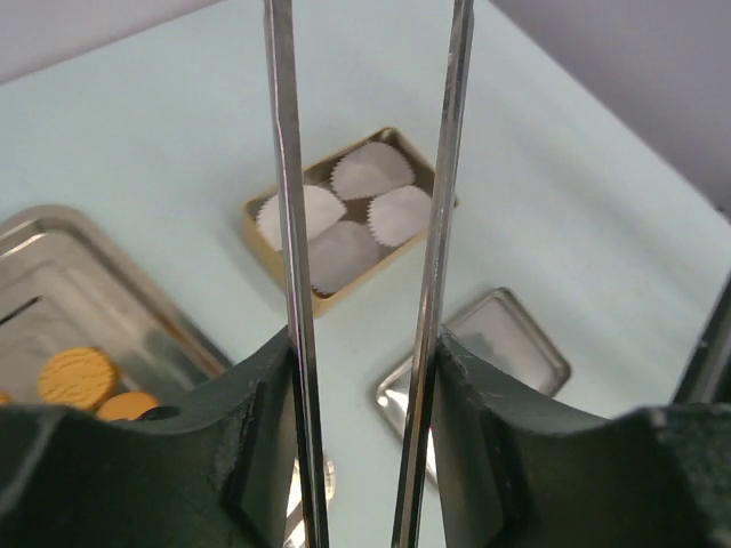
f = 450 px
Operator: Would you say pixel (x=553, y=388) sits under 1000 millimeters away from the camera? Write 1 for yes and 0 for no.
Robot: 1
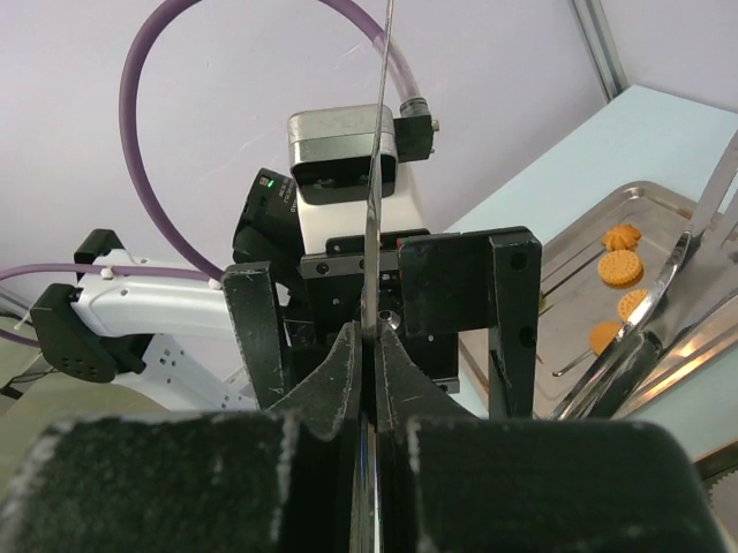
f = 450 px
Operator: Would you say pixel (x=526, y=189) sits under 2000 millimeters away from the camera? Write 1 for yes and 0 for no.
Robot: 1
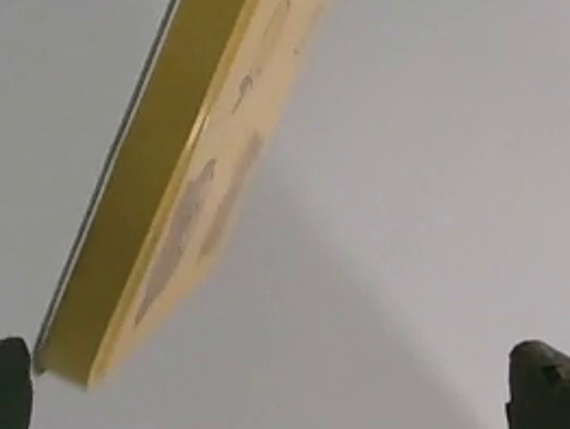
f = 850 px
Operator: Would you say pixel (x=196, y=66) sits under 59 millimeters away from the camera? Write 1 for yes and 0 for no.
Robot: 0
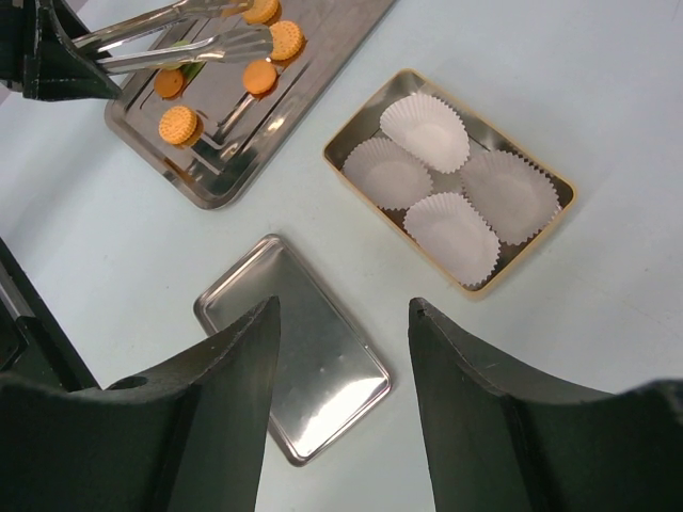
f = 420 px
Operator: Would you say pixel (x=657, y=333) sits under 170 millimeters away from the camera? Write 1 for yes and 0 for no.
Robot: 0
